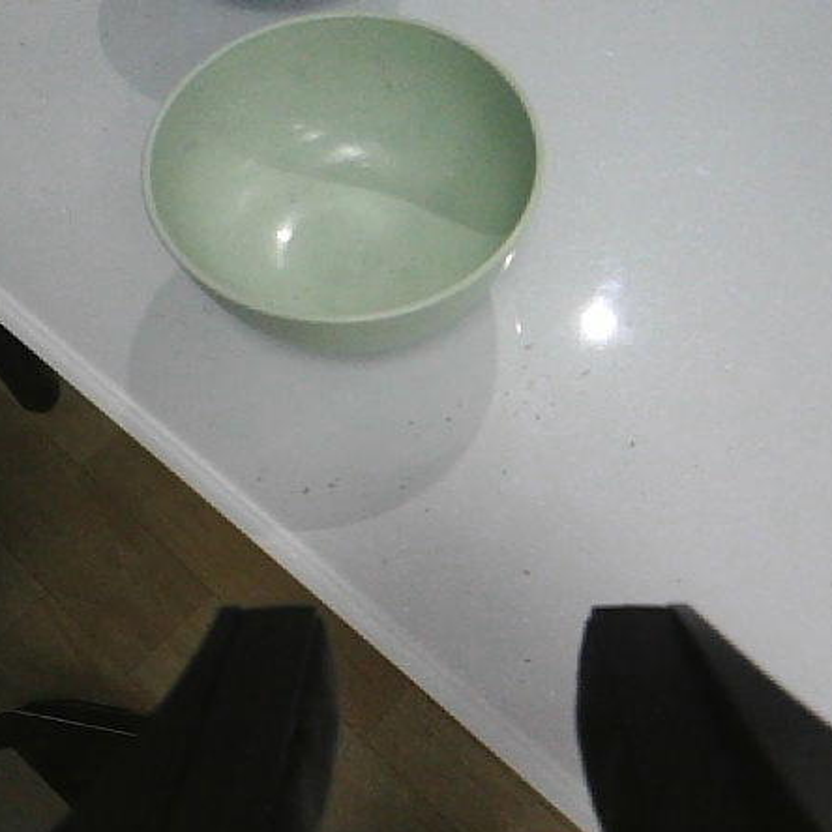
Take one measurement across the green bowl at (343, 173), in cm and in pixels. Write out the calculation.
True size ~ 12.9 cm
Opposite edges: (156, 127), (524, 215)
Size in pixels = sqrt((524 - 156)**2 + (215 - 127)**2) = 378 px
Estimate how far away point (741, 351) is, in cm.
35.0
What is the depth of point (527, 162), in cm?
31.5
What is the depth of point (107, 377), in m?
0.344
